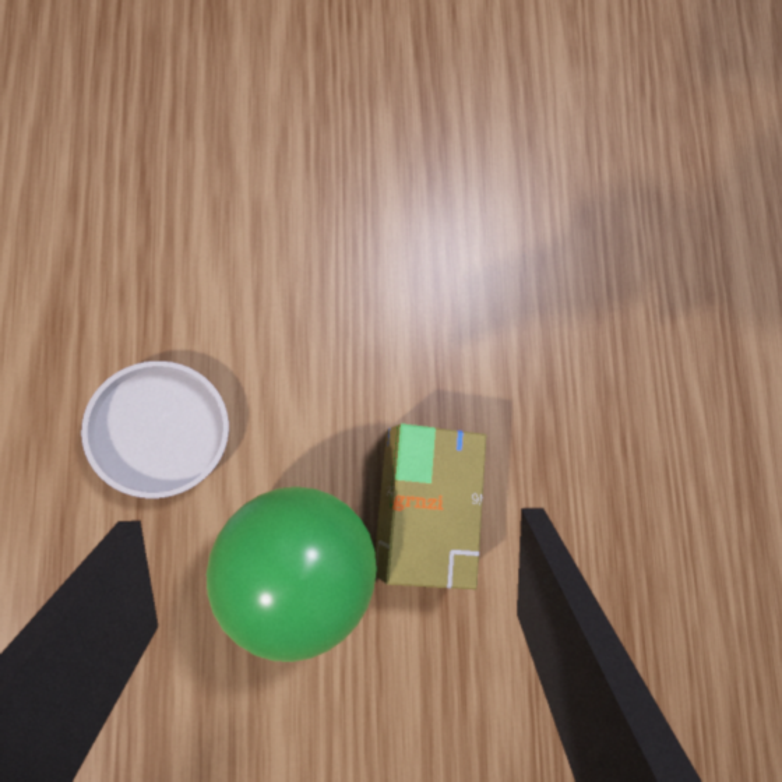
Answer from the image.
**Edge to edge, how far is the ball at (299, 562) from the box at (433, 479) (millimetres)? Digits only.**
6

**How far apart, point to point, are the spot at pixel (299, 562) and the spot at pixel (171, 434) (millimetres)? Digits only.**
82

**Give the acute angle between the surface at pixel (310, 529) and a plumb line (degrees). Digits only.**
55

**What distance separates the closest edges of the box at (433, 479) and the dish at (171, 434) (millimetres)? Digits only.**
63

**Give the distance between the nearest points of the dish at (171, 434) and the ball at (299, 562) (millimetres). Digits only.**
21

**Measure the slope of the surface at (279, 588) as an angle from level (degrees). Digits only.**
10

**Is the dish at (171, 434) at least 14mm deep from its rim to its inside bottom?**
no

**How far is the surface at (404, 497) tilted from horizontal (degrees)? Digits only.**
1

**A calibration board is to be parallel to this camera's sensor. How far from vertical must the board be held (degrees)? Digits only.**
74

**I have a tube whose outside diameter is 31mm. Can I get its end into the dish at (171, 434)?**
yes

